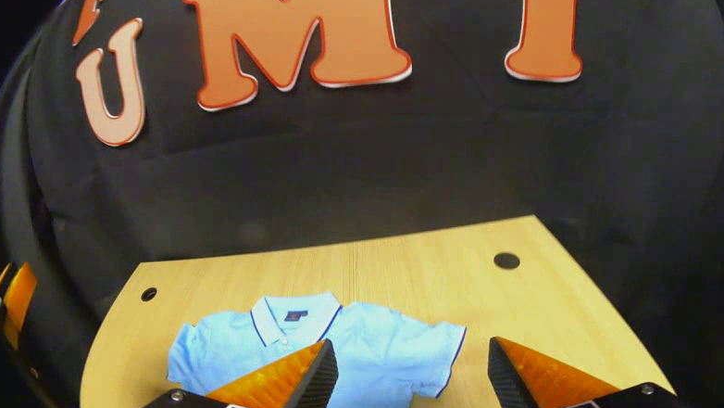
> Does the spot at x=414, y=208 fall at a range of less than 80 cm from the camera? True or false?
True
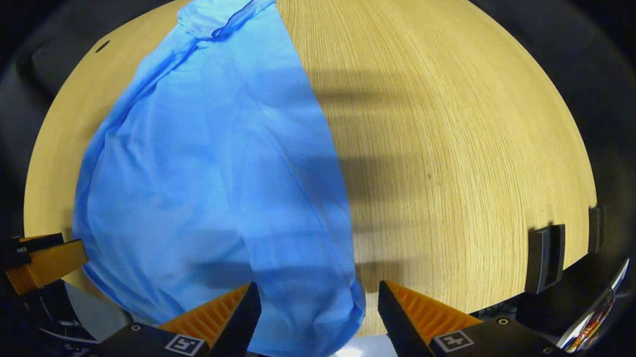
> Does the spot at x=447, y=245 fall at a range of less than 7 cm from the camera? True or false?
False
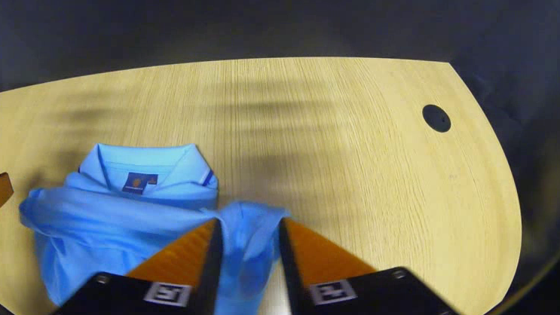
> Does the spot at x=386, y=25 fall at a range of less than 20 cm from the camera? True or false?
False
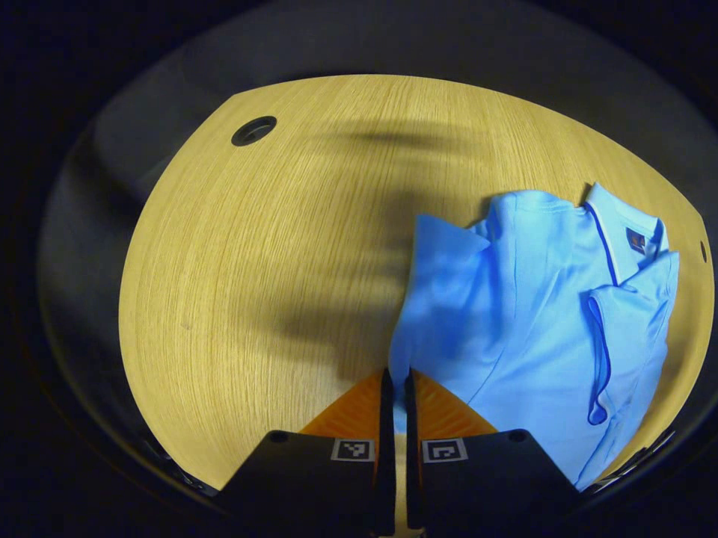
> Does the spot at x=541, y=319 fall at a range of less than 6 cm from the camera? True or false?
False
